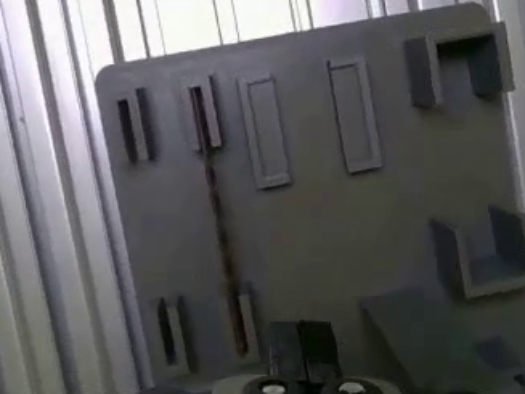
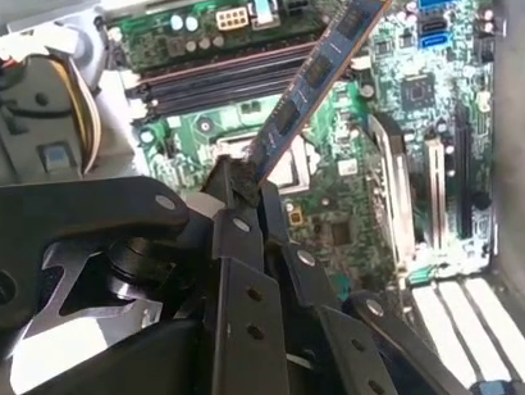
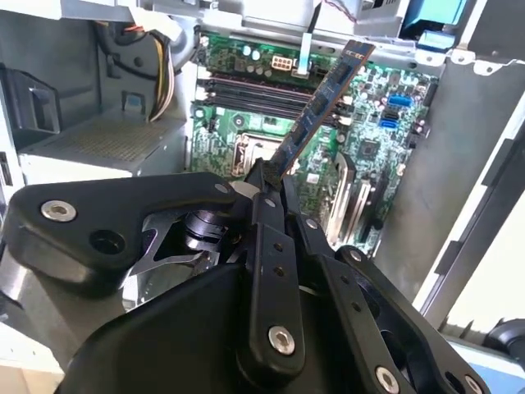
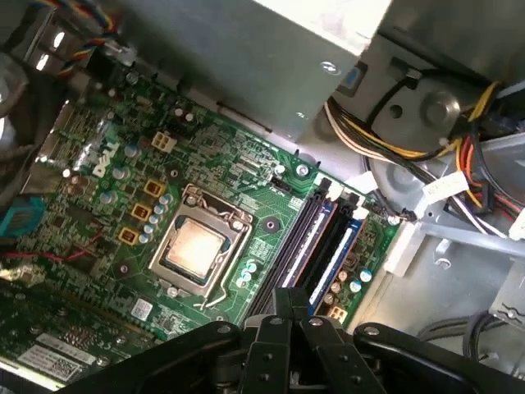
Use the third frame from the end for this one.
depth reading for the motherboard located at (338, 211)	39.0 centimeters
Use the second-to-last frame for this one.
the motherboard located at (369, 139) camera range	35.5 centimeters
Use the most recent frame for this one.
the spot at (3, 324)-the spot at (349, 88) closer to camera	the spot at (3, 324)
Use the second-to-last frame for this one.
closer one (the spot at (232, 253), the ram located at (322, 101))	the spot at (232, 253)
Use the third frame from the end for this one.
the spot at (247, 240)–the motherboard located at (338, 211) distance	27.5 centimeters
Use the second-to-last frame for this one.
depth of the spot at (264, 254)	8.7 centimeters
